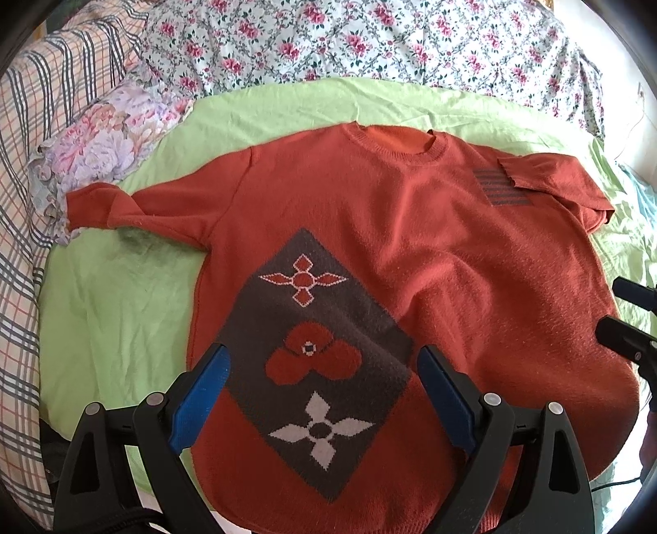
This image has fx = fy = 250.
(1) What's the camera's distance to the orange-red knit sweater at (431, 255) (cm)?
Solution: Close to 23.9 centimeters.
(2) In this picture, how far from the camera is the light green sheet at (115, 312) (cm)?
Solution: Close to 22.8 centimeters.
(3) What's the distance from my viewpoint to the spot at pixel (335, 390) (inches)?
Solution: The camera is 7.0 inches from the spot at pixel (335, 390).
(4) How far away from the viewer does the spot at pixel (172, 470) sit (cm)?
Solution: Close to 4.1 centimeters.
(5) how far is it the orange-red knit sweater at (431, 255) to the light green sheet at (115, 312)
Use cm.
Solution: Straight line: 36.3 centimeters.
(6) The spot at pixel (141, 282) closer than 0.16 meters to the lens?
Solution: No
